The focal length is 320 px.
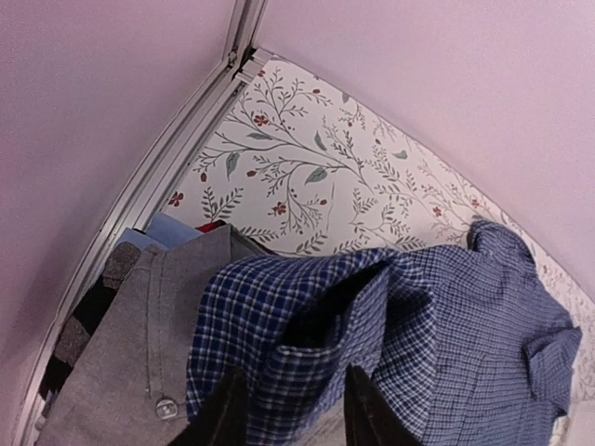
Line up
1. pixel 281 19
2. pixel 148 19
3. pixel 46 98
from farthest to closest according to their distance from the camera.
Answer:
pixel 281 19 > pixel 148 19 > pixel 46 98

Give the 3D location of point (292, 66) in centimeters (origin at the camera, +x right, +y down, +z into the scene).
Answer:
(-0.3, -20.3, 38.9)

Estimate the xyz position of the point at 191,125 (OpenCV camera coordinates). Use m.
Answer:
(-0.121, -0.109, 0.349)

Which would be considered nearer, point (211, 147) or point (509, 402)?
point (211, 147)

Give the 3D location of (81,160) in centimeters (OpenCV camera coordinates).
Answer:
(-16.4, -4.5, 20.4)

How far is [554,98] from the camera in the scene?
0.876ft

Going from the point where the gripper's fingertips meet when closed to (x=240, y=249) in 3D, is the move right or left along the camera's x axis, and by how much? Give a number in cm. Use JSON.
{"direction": "left", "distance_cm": 3.3}

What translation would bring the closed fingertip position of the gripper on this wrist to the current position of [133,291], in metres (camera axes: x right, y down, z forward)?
(-0.089, -0.012, 0.062)

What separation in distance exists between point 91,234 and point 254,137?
0.684ft

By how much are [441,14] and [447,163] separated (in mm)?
238

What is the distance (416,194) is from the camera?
0.40m

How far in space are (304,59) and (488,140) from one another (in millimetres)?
278

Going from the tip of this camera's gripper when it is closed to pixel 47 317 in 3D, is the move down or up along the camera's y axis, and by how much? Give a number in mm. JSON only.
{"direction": "down", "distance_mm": 49}

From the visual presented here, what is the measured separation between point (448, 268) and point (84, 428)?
1.309ft

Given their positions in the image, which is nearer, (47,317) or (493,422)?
(47,317)

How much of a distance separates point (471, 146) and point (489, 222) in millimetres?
115

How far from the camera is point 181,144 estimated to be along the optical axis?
337 mm

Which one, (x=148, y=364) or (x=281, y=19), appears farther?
(x=281, y=19)

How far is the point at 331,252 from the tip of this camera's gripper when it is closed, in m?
0.24

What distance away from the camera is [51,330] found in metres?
0.25

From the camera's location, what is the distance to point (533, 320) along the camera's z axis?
1.385 feet

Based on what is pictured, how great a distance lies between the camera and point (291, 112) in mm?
367

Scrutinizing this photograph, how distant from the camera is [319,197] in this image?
34.7 cm

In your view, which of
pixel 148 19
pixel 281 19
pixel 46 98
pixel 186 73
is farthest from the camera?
pixel 281 19

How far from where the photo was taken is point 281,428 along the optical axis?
87 mm

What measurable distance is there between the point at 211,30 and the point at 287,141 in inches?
6.30

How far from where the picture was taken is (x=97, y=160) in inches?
9.12
